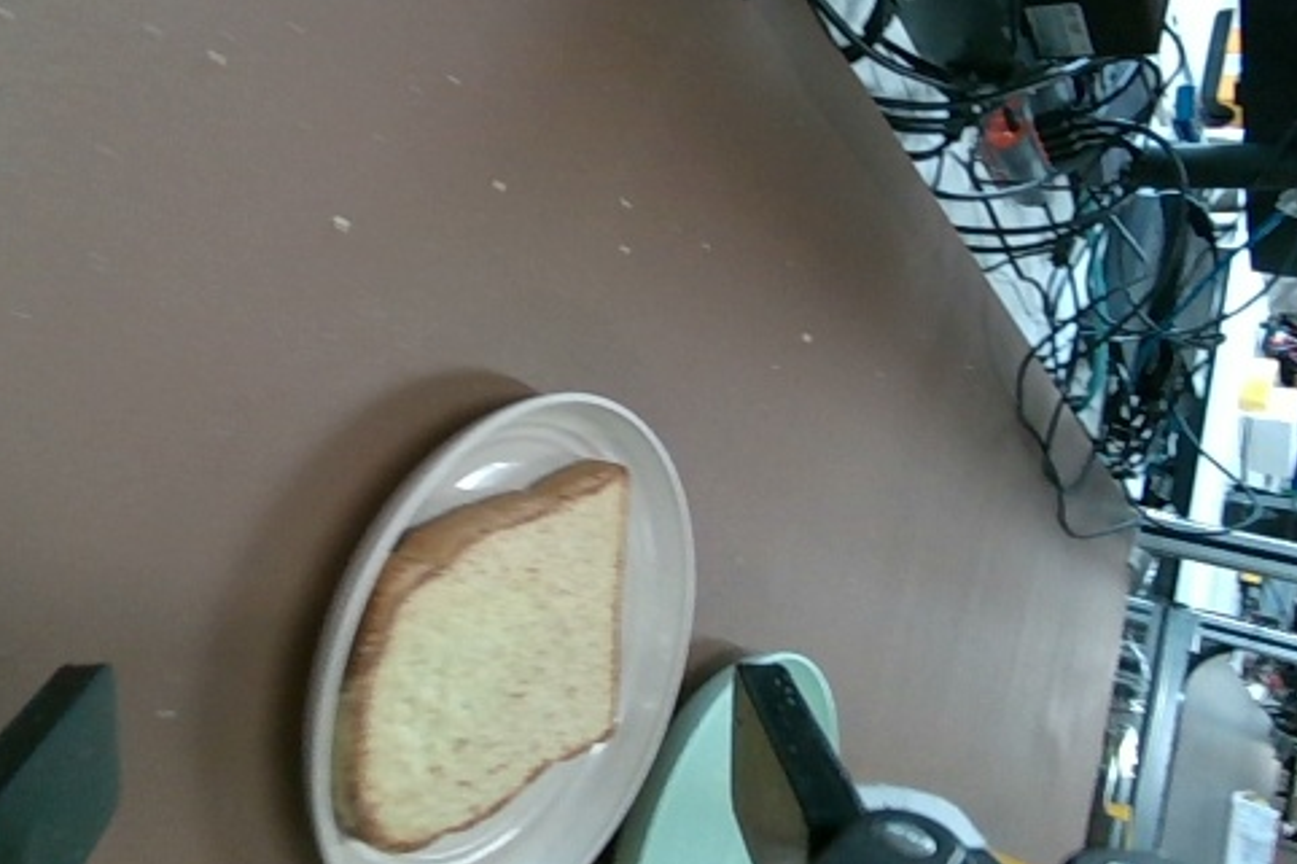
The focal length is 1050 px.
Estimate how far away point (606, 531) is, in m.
0.40
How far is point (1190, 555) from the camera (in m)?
1.29
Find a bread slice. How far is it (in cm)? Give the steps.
Position in the image: (488, 655)
Edges: (472, 823), (488, 498)
Apparent span = sqrt((488 - 472)^2 + (823 - 498)^2) = 325 px
True span: about 11.7 cm
Distance from the camera = focal length * true span / apparent span = 1050 * 11.7 / 325 = 37.8 cm
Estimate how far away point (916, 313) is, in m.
0.69
